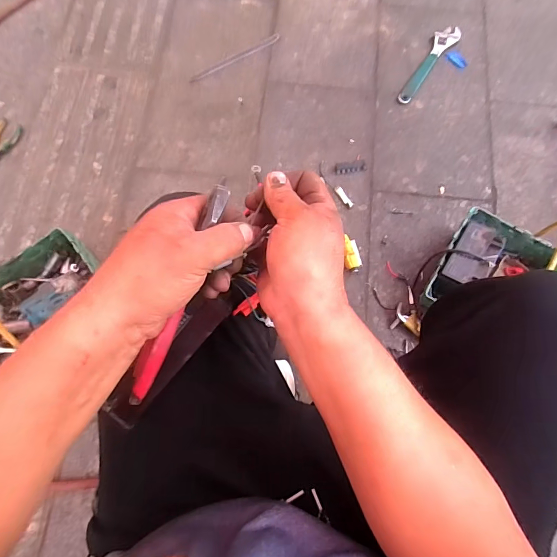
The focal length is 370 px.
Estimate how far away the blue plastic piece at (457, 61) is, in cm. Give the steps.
Opposite edges: (448, 52), (464, 68)
True size across the line of sight ≈ 6.4 cm
Size in the image = √((464 − 448)² + (68 − 52)²) = 23 px
Depth = focal length × true size ÷ size in the image = 370 × 6.4 ÷ 23 = 103.0 cm
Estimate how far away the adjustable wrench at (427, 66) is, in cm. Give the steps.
Opposite edges: (457, 27), (397, 101)
True size across the line of sight ≈ 26.4 cm
Size in the image = √((457 − 397)² + (101 − 27)²) = 95 px
Depth = focal length × true size ÷ size in the image = 370 × 26.4 ÷ 95 = 102.8 cm
